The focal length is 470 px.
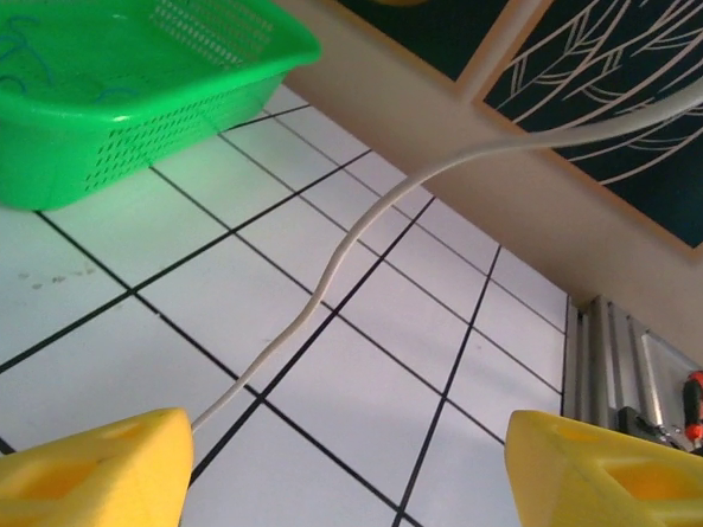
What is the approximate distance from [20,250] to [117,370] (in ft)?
0.31

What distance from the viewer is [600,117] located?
1.788 feet

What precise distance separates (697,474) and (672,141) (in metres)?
0.58

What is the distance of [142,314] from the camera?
0.27m

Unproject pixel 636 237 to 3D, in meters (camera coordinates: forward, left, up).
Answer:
(0.581, -0.350, 0.032)

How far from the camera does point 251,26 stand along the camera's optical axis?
492 millimetres

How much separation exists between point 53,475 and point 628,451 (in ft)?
0.29

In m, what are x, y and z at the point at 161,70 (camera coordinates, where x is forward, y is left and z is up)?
(0.471, 0.194, 0.197)

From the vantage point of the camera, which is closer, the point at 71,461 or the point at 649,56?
the point at 71,461

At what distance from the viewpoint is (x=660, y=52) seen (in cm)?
50.1

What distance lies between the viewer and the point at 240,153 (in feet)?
1.45

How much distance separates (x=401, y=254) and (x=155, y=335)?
0.25 m

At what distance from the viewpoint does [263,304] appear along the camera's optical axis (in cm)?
32.0

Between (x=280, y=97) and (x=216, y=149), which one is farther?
(x=280, y=97)

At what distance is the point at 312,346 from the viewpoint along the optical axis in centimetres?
31.5

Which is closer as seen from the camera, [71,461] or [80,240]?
[71,461]

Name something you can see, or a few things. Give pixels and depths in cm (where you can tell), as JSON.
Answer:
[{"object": "green basket", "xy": [141, 107], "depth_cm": 24.1}, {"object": "white cable", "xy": [355, 231]}, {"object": "red handle", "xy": [701, 397], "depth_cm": 49.7}]

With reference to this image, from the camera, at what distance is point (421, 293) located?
423 millimetres
